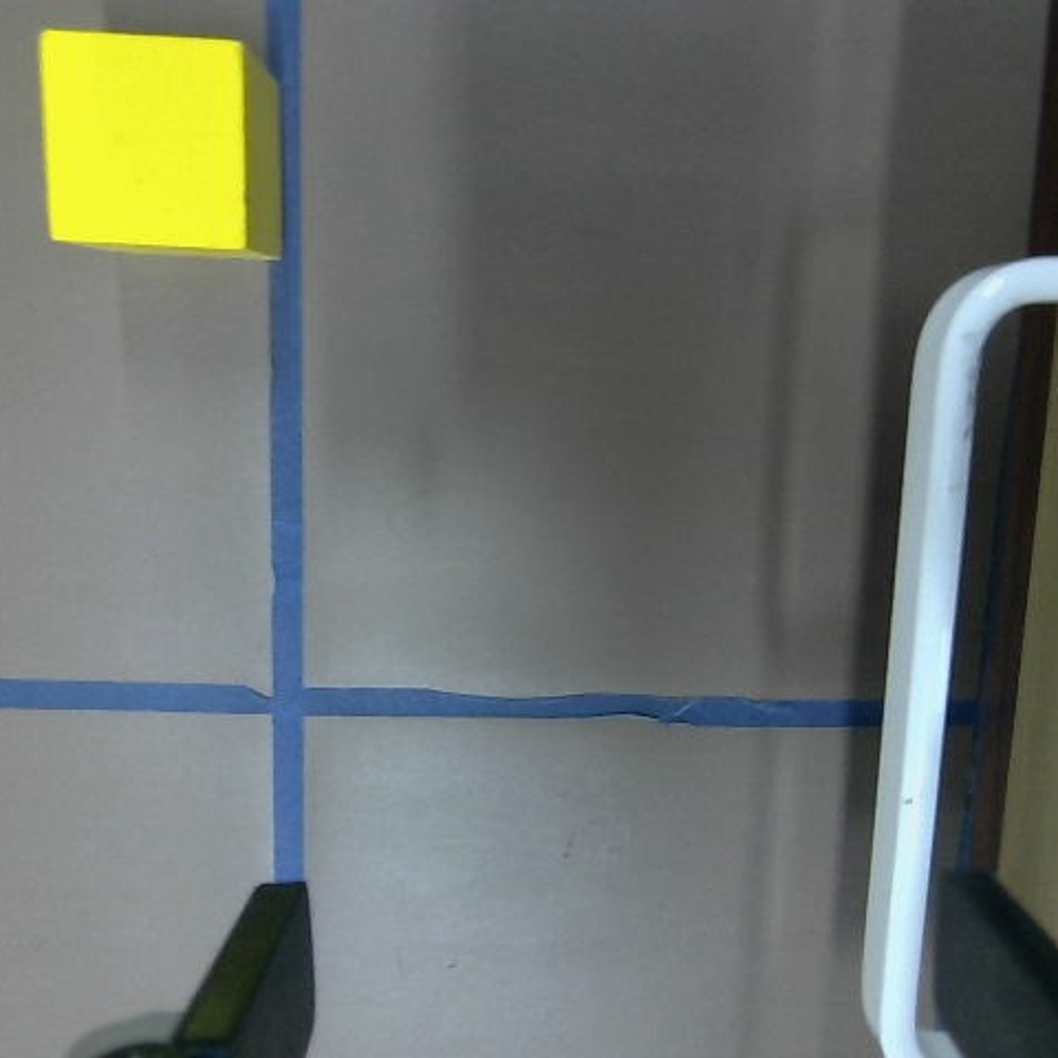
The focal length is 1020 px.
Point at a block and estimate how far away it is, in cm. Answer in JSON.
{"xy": [162, 131], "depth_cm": 25.8}
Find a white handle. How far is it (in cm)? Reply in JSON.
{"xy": [979, 298], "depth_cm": 17.6}
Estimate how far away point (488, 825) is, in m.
0.353
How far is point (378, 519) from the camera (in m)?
0.331
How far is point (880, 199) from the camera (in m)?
0.323
